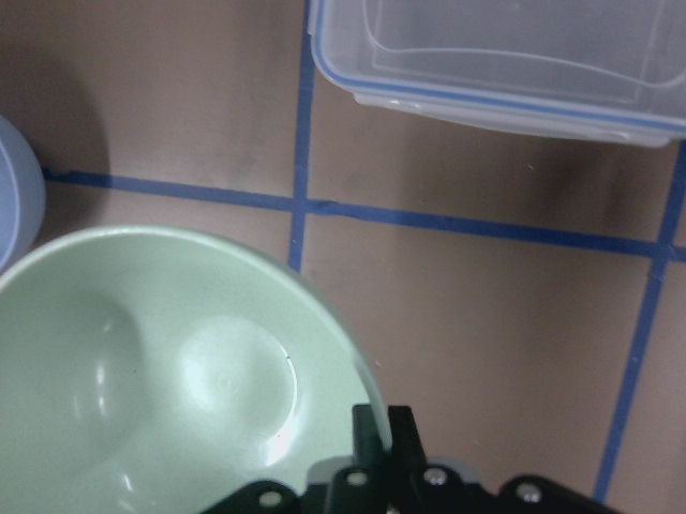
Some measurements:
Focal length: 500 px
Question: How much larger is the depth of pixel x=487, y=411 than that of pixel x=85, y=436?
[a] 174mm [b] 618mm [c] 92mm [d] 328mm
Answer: [a]

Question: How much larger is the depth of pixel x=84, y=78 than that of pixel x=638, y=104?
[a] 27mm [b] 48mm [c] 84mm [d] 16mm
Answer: [b]

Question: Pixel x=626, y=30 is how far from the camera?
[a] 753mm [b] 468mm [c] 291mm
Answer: [c]

